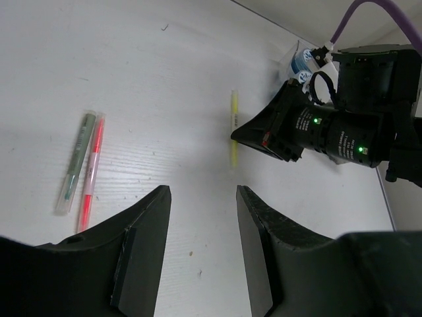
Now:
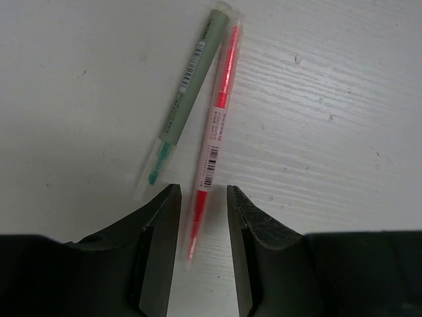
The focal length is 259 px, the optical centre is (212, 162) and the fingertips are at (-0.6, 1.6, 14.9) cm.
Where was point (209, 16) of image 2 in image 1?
[85, 116]
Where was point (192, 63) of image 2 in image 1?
[81, 136]
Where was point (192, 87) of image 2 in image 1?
[83, 148]
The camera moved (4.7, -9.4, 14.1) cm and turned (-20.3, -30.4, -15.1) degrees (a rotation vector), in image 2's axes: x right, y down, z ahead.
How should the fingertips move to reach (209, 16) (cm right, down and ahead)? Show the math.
Match in image 1: (85, 116)
Lens distortion: small
Without the rotation = (85, 116) rotated by (20.3, 30.4, 15.1) degrees = (254, 3)
Disparity in x = 254 − 209 = 45 px
Pixels from centre = 254 − 212 = 42 px
Depth = (focal length × move right − pixels from centre × move ahead) ÷ disparity = (259 × 4.7 − 42 × 14.1) ÷ 45 = (1217.3 − 592.2) ÷ 45 = 625.1 ÷ 45 = 13.9 cm
Right of the camera = (x − centre x) × depth ÷ focal length = (209 − 212) × 13.9 ÷ 259 = -0.2 cm
Down from the camera = (y − centre y) × depth ÷ focal length = (16 − 162) × 13.9 ÷ 259 = -7.8 cm
From the fingertips = (right, down, depth) − fingertips = (-0.2, -7.8, 13.9) − (-0.6, 1.6, 14.9) = (0.4, -9.4, -1.0) cm
Is that point where the fingertips would close? no
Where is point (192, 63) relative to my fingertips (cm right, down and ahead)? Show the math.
Match in image 1: (81, 136)
Lens distortion: small
Without the rotation = (81, 136) rotated by (20.3, 30.4, 15.1) degrees = (246, 26)
Disparity in x = 246 − 192 = 54 px
Pixels from centre = 246 − 212 = 34 px
Depth = (focal length × move right − pixels from centre × move ahead) ÷ disparity = (259 × 4.7 − 34 × 14.1) ÷ 54 = (1217.3 − 479.4) ÷ 54 = 737.9 ÷ 54 = 13.7 cm
Right of the camera = (x − centre x) × depth ÷ focal length = (192 − 212) × 13.7 ÷ 259 = -1.1 cm
Down from the camera = (y − centre y) × depth ÷ focal length = (63 − 162) × 13.7 ÷ 259 = -5.2 cm
From the fingertips = (right, down, depth) − fingertips = (-1.1, -5.2, 13.7) − (-0.6, 1.6, 14.9) = (-0.5, -6.8, -1.2) cm
Is that point where the fingertips would close? no
